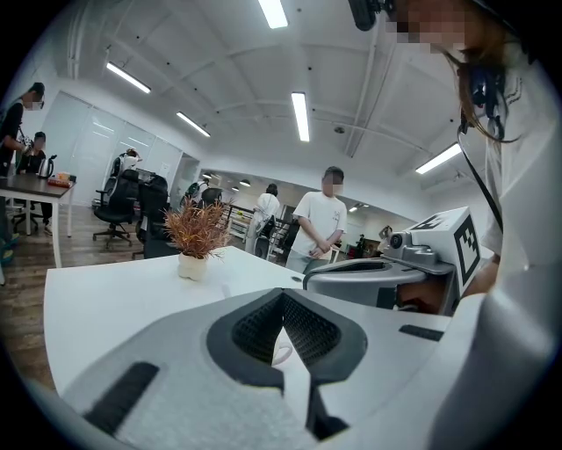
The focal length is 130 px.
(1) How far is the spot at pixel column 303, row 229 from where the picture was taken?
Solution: Estimated at 120.6 centimetres.
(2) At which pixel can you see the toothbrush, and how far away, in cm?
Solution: I don't see any toothbrush in this image.
